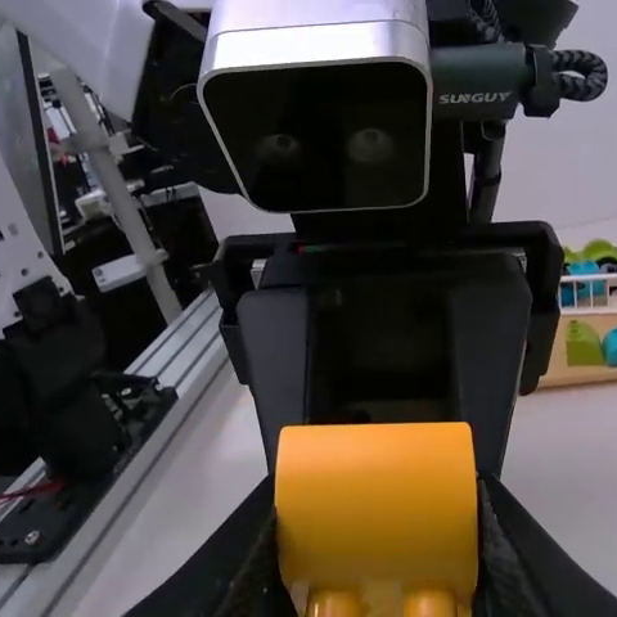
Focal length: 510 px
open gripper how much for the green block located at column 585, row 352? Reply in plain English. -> Measured across, the green block located at column 585, row 352 comes to 3.1 centimeters.
